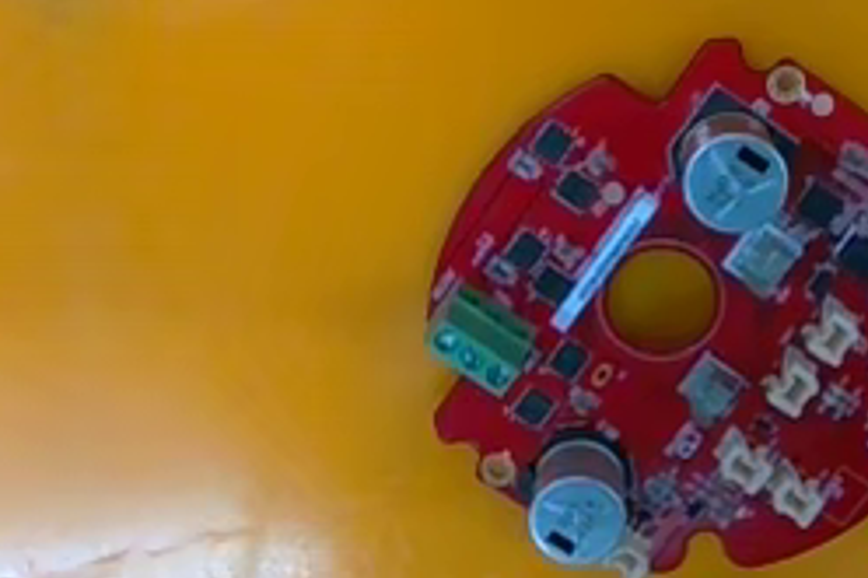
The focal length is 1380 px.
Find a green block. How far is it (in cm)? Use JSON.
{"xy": [484, 345], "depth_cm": 22.1}
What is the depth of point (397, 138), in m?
0.228
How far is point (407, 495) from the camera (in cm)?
25.0
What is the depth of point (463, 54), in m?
0.225
